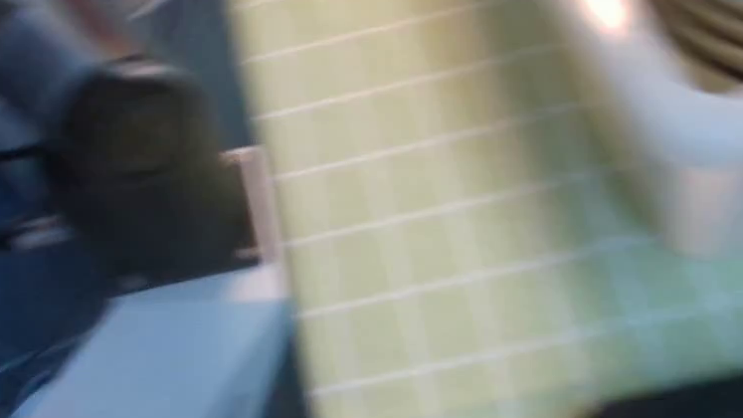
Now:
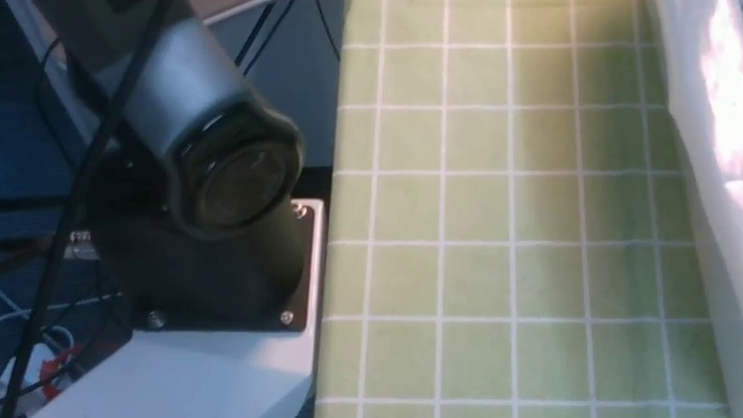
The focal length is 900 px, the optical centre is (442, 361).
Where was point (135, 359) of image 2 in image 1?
[126, 321]
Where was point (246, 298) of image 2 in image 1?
[209, 239]
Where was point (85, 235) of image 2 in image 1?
[45, 220]
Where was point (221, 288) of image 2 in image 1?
[184, 234]
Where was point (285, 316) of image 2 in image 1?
[242, 253]
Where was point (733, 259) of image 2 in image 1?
[622, 71]
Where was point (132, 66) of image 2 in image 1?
moved
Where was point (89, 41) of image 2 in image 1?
moved
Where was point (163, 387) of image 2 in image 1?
[155, 343]
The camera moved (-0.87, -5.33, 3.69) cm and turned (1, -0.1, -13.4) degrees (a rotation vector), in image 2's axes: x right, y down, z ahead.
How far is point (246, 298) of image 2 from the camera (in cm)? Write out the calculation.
Match in image 1: (209, 239)
Lens distortion: small
Corrected for the turn = (209, 239) rotated by (-1, 0.1, 13.4) degrees = (244, 205)
Parallax in y = 205 - 298 = -93 px
Pixels from centre = 205 - 361 = -156 px
Depth = (focal length * move down - pixels from centre * move ahead) / parallax = (900 * (-5.33) - (-156) * 3.69) / (-93) = (-4797 - (-575.64)) / (-93) = -4221.36 / (-93) = 45.4 cm
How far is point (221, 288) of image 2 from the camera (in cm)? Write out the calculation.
Match in image 1: (184, 234)
Lens distortion: small
Corrected for the turn = (184, 234) rotated by (-1, 0.1, 13.4) degrees = (221, 194)
Parallax in y = 194 - 288 = -94 px
Pixels from centre = 194 - 361 = -167 px
Depth = (focal length * move down - pixels from centre * move ahead) / parallax = (900 * (-5.33) - (-167) * 3.69) / (-94) = (-4797 - (-616.23)) / (-94) = -4180.77 / (-94) = 44.5 cm
